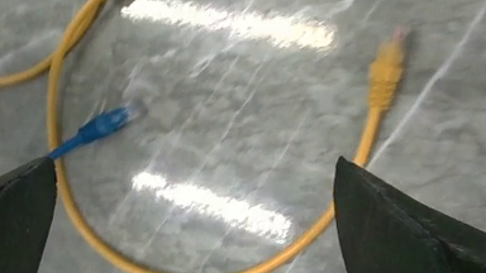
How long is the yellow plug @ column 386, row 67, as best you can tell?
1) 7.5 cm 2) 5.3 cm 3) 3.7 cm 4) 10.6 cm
3)
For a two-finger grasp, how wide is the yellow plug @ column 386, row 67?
1.6 cm
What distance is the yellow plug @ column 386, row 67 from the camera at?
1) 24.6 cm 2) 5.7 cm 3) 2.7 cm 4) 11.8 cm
1)
